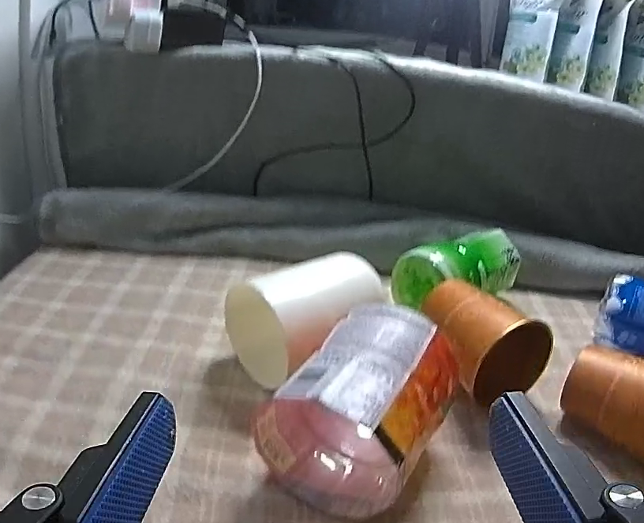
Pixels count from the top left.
Check whether the distance from the camera to the white cup at (299, 309) exceeds 600 mm. Answer: No
Please tell me the depth of the pink jar at (362, 412) as seen from the camera. Answer in mm. Answer: 200
Does the spot at pixel (529, 300) fall at a range of less than 200 mm from the camera? Answer: No
Give me the range from the camera to the spot at pixel (69, 30). Answer in mm. Answer: 494
How much is the distance from the white cup at (299, 309) to the pink jar at (362, 412)? Answer in mm. Answer: 103
How far does the camera sit from the spot at pixel (395, 200)? Answer in mm. Answer: 501
